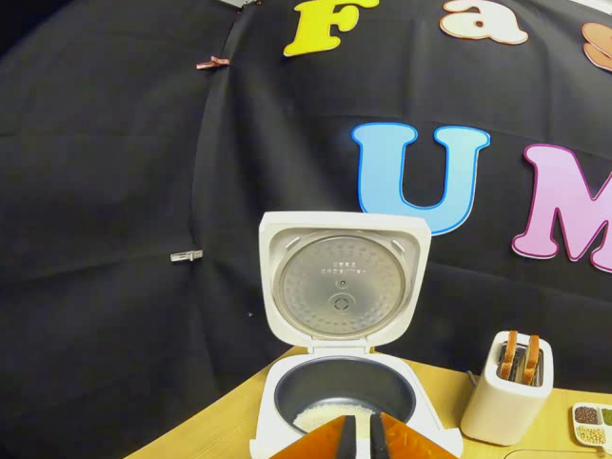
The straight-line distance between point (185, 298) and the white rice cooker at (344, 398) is 25.5 inches.
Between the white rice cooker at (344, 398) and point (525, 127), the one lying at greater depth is point (525, 127).
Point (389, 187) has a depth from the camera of 27.6 inches.
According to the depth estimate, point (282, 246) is 16.7 inches from the camera.
